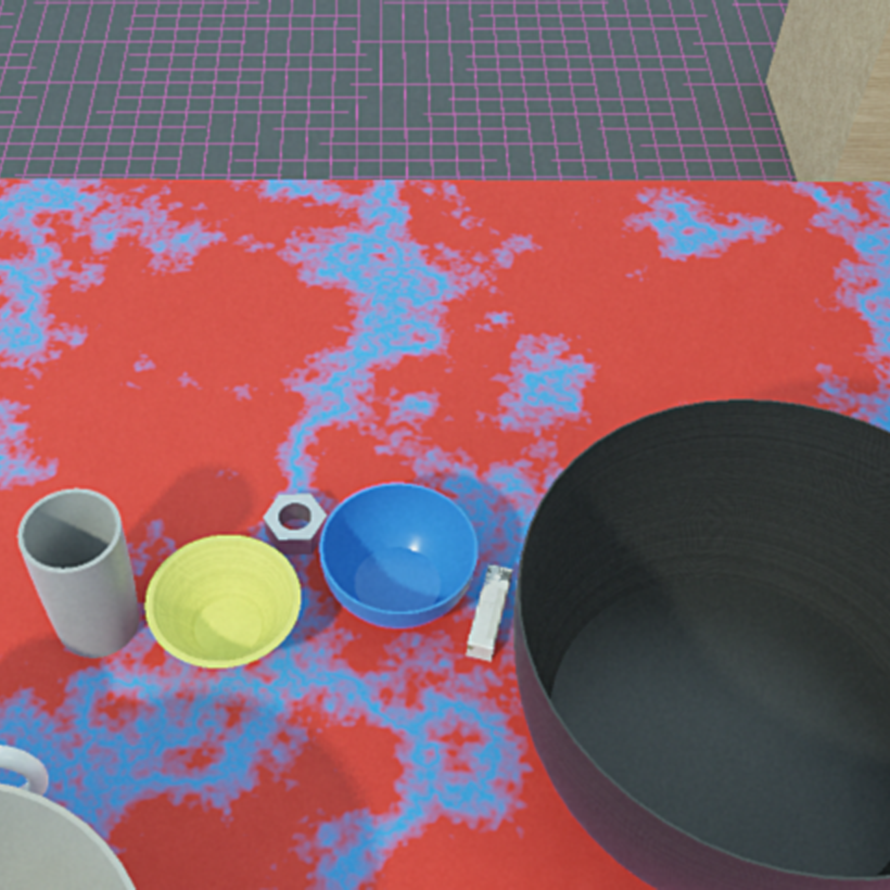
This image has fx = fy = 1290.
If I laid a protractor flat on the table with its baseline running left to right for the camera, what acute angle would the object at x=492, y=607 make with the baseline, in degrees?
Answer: 77°.
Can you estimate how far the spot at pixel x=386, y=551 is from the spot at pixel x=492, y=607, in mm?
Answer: 74 millimetres.
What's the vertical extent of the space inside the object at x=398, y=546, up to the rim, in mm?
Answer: 38 millimetres.
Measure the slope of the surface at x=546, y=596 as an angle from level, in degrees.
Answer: 74°.
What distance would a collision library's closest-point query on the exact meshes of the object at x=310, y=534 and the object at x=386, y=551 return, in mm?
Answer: 16 millimetres.
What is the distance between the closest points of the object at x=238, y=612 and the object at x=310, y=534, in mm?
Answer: 26 millimetres.
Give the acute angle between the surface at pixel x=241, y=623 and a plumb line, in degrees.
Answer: 90°.
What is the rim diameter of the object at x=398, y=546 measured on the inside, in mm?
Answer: 85 millimetres.
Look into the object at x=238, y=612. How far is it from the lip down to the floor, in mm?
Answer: 30 millimetres.
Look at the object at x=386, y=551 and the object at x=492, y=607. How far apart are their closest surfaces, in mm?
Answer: 12 millimetres.
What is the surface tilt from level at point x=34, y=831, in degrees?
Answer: 85°.
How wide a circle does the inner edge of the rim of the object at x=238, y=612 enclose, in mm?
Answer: 77 millimetres.
